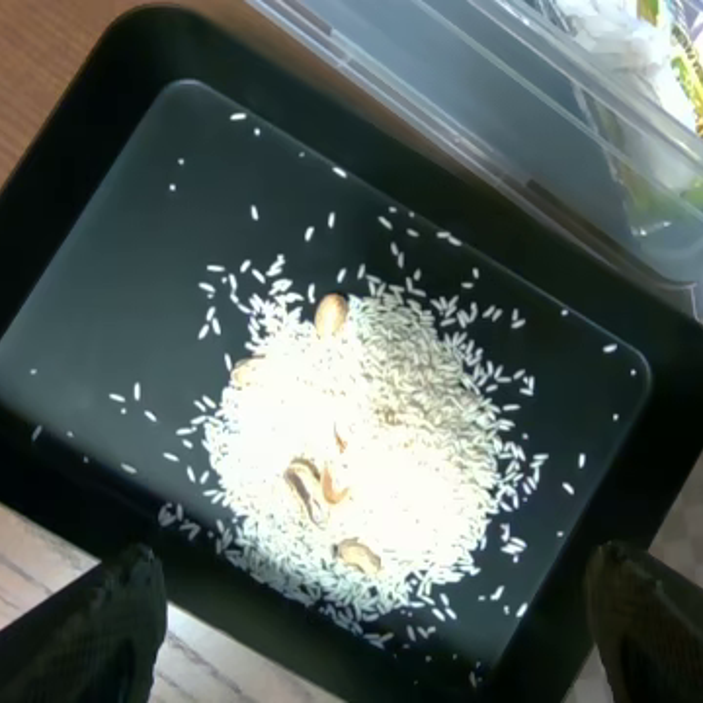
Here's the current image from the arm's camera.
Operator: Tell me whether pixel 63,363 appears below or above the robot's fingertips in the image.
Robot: In the image, pixel 63,363 is above the robot's fingertips.
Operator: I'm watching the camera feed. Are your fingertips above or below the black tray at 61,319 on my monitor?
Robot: The fingertips appear below the black tray at 61,319 in the picture.
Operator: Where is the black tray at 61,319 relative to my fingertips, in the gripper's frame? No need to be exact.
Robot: In the end effector's own frame, reaching the black tray at 61,319 takes a move of 13 cm left, 3 cm down and 17 cm forward.
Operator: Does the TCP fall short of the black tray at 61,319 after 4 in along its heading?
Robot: Yes
